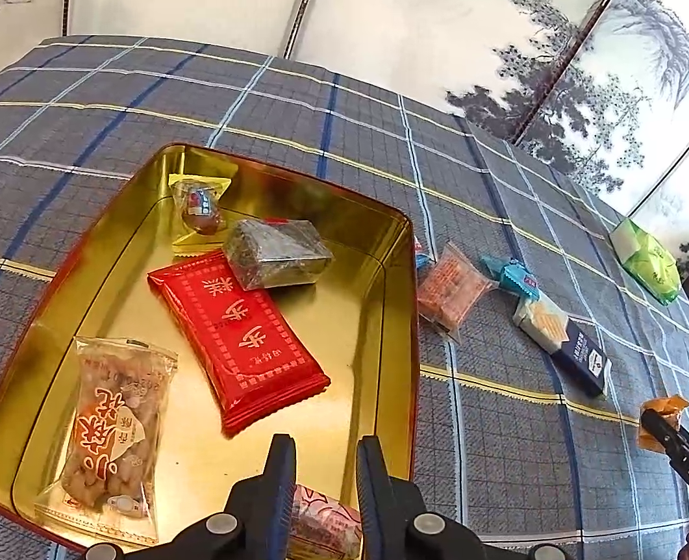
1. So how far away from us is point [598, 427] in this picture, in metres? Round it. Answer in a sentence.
In this image, the depth of point [598, 427] is roughly 0.28 metres.
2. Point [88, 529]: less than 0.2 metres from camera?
yes
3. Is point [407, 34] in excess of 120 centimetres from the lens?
no
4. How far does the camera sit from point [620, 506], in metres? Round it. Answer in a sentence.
Along the camera's viewing axis, point [620, 506] is 0.23 metres out.
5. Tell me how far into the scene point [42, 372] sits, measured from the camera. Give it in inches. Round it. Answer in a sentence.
The distance from the camera to point [42, 372] is 6 inches.
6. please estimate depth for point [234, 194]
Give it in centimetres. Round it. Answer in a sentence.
Point [234, 194] is at a depth of 27 centimetres.
